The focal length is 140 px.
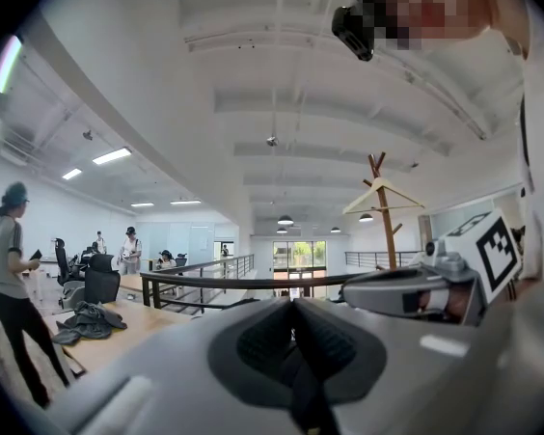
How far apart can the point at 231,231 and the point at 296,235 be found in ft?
10.003

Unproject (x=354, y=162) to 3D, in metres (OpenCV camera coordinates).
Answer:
(2.377, -1.650, 3.734)

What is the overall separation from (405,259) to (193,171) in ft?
23.437

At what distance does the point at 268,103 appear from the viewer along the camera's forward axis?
2.283 metres

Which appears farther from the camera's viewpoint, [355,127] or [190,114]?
[355,127]

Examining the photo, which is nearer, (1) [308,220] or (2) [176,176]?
(2) [176,176]

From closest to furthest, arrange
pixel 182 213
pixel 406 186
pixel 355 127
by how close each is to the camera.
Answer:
pixel 355 127
pixel 406 186
pixel 182 213

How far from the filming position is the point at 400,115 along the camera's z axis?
1973 mm

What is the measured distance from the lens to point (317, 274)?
664.6 cm

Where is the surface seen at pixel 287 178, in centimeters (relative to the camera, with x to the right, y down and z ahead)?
(56.0, -140.1, 515.2)

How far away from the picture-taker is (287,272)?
260.23 inches

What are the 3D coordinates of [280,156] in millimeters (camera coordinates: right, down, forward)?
(204, -1675, 3849)

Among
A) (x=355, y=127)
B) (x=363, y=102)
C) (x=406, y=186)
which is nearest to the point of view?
(x=363, y=102)

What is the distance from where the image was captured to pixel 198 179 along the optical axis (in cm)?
225.9

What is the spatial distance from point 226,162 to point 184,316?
3.295 meters

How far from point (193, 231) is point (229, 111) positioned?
478.2 centimetres

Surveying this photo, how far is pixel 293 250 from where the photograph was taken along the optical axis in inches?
267.46

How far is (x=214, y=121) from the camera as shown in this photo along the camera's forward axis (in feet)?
7.976

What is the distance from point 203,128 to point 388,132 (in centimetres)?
365.5

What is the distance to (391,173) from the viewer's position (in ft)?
13.365

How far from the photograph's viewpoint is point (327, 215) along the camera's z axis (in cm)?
698.2

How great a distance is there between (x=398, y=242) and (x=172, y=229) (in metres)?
9.369
